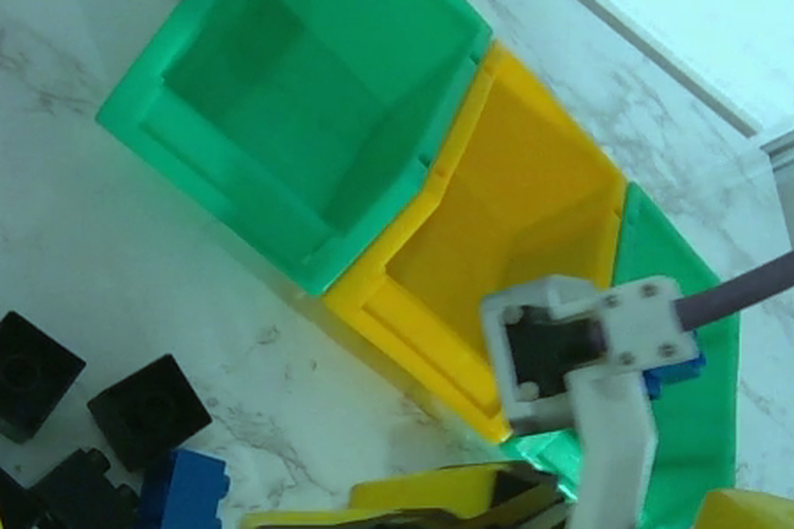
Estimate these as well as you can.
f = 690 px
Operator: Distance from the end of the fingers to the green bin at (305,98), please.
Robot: roughly 323 mm
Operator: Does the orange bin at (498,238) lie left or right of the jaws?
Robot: right
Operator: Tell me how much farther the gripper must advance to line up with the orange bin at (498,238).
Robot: roughly 343 mm
